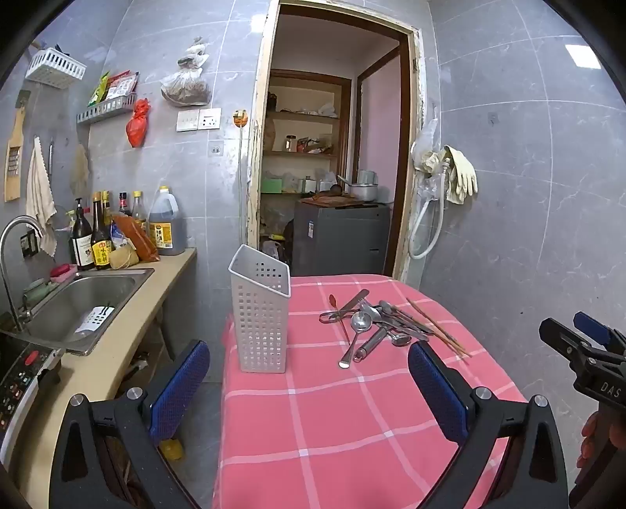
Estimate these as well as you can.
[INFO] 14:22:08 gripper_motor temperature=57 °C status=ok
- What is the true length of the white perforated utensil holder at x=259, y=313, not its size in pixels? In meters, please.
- 0.191 meters
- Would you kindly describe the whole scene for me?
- This is a small kitchen with grey tiled walls, a sink and bottles along a counter on the left, and a table in the middle with utensils and a basket on it. A doorway at the back leads to an area with shelves and a grey cabinet, and black gripper jaws reach in from the lower edge.
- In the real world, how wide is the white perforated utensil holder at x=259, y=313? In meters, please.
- 0.071 meters
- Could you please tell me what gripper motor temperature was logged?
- 57 °C
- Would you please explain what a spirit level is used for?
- A spirit level is used to check whether a surface is perfectly horizontal or vertical.
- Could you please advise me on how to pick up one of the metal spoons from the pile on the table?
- Grip one spoon gently by its handle and lift it slowly so the other utensils don't get dragged along.
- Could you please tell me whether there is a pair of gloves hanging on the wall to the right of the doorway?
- Yes, there is.
